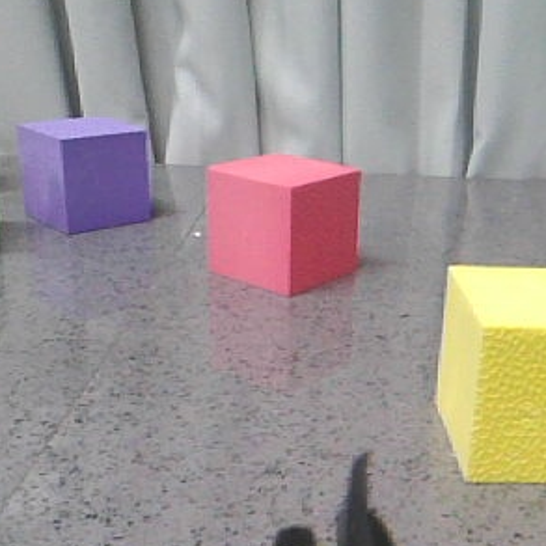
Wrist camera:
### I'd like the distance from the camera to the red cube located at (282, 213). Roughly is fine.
Looks like 0.47 m.

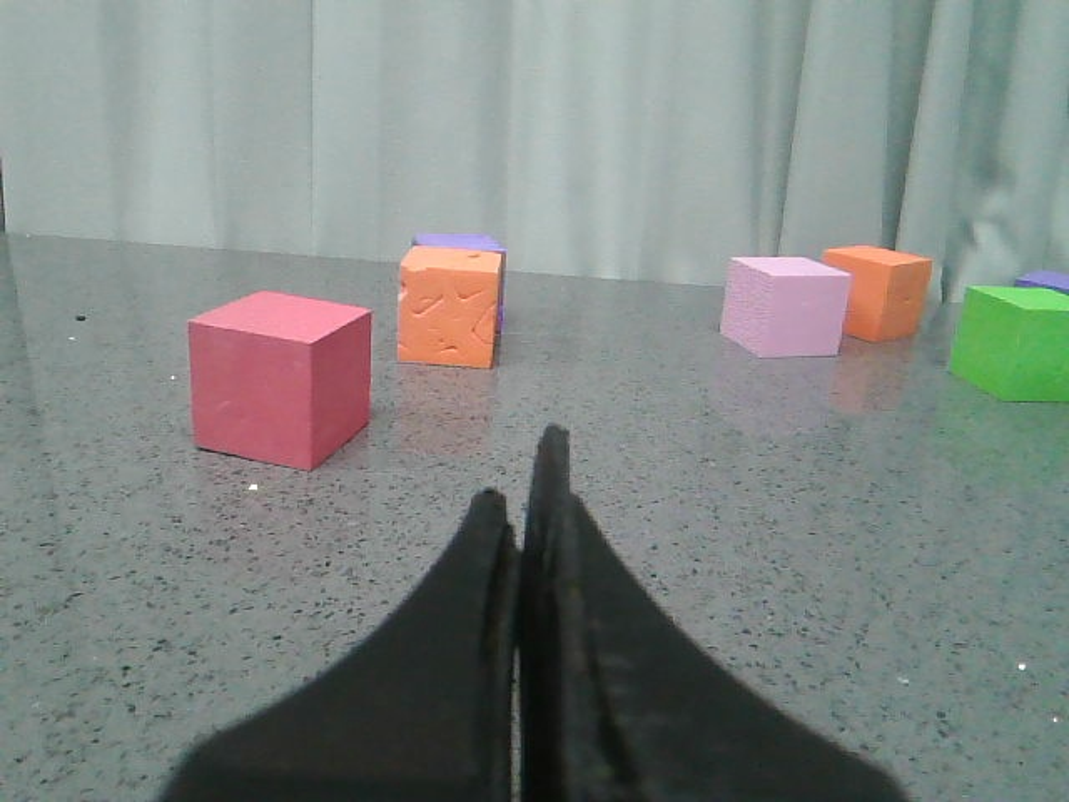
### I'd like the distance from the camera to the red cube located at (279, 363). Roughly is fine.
Looks like 0.35 m.

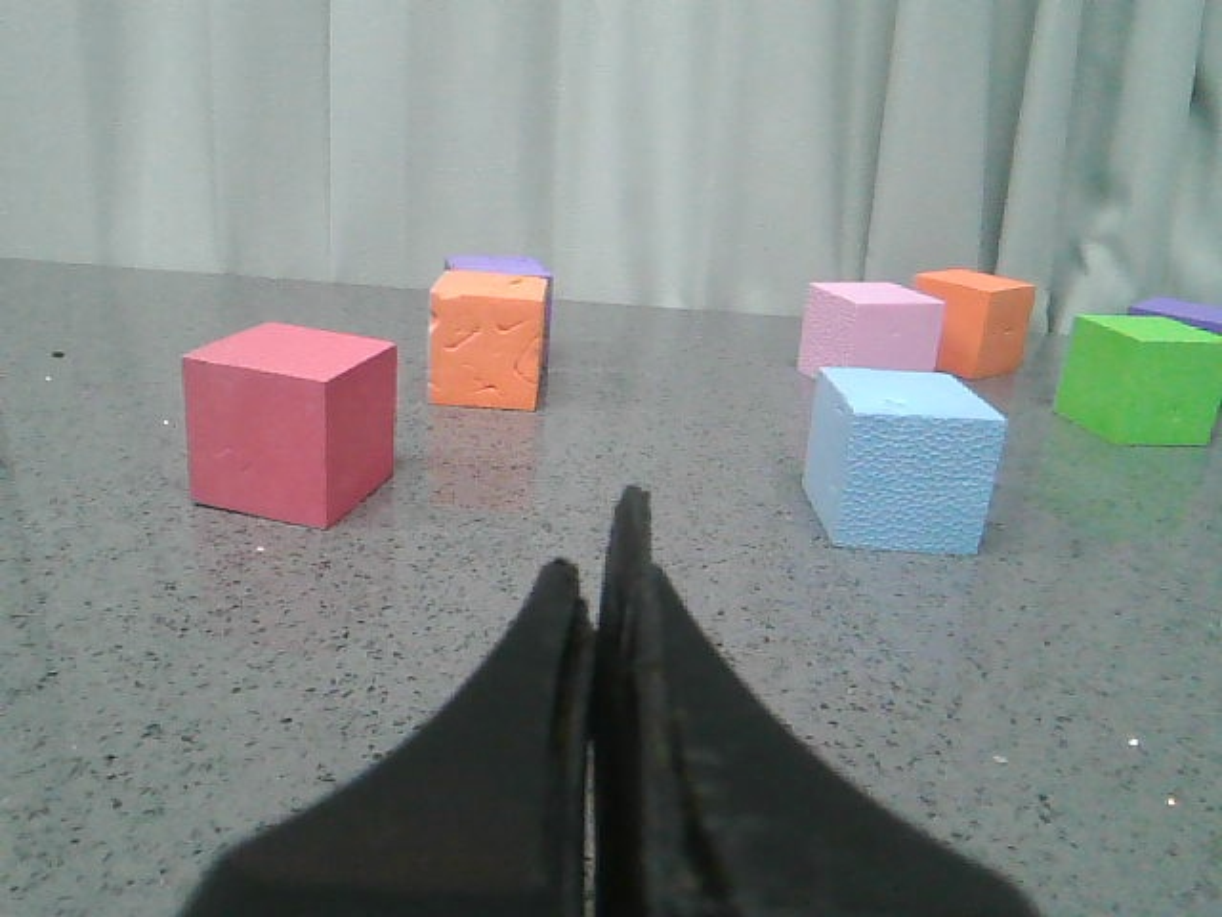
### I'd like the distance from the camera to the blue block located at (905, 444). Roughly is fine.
Looks like 0.37 m.

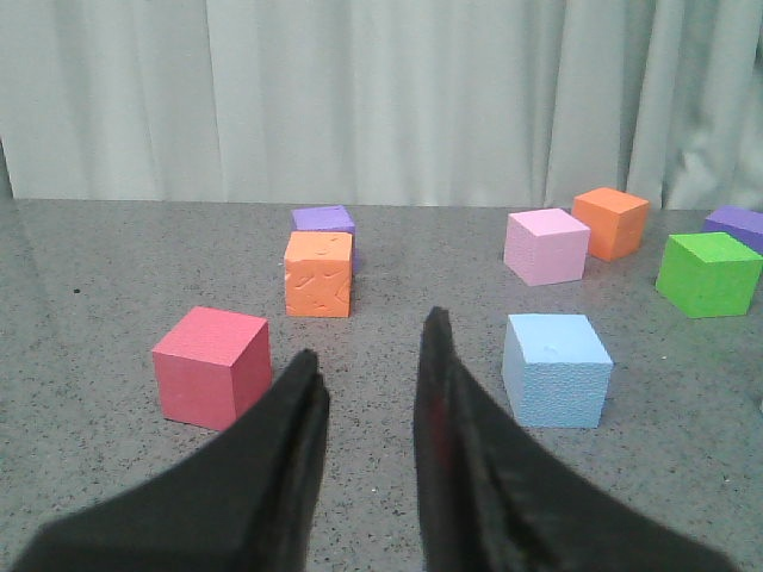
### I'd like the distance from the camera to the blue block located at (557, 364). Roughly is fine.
Looks like 0.40 m.

